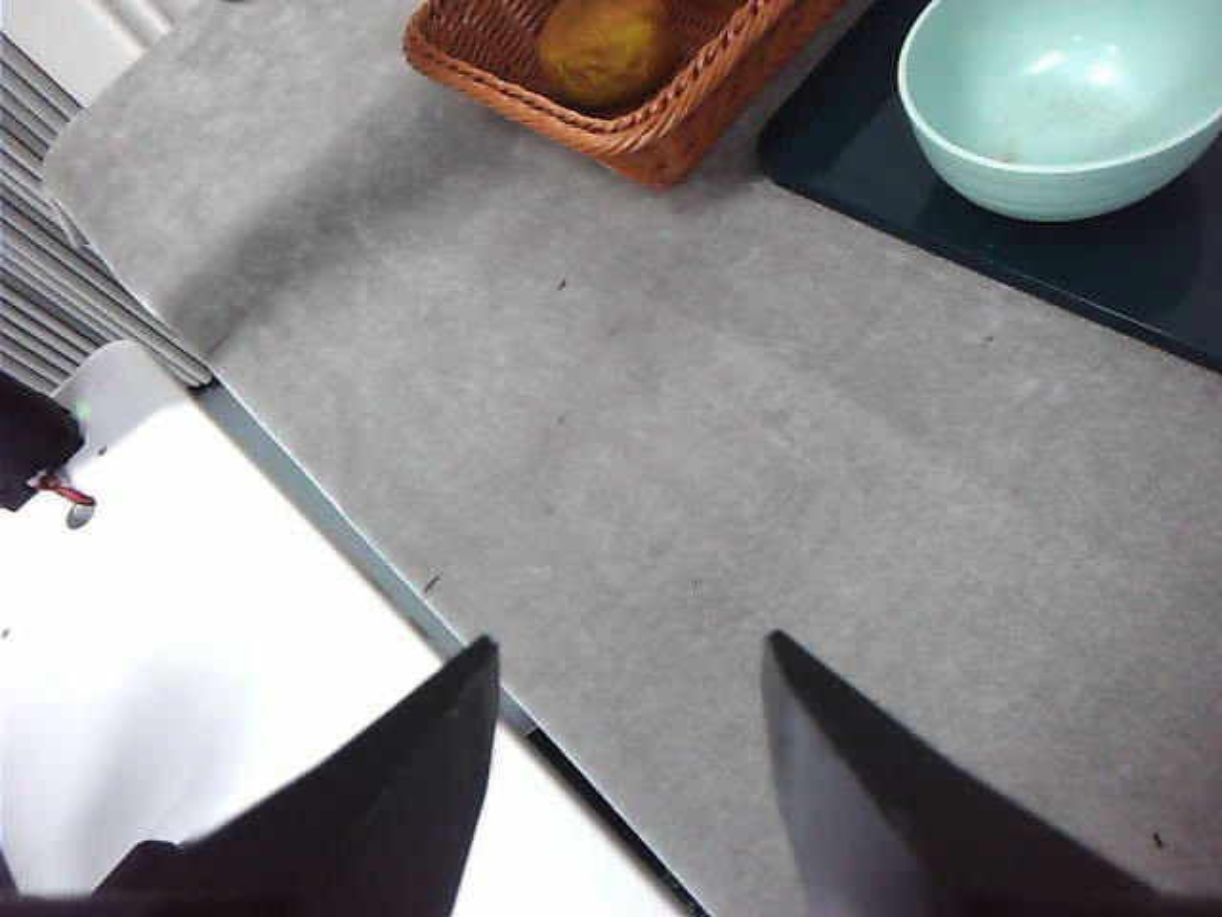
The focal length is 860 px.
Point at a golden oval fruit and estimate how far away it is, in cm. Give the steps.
Position in the image: (608, 46)
Edge pixels: (541, 55), (676, 55)
Span in pixels = 676 - 541 = 135 px
Actual span ~ 6.9 cm
Depth = focal length * actual span / span in pixels = 860 * 6.9 / 135 = 44.0 cm
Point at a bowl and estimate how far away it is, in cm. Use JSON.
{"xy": [1060, 98], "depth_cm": 36.7}
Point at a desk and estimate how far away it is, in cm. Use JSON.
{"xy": [669, 440], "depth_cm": 36.5}
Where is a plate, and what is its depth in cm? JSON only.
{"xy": [1146, 258], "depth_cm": 32.7}
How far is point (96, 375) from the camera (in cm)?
51.6
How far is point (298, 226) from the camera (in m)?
0.516
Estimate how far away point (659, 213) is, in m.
0.425
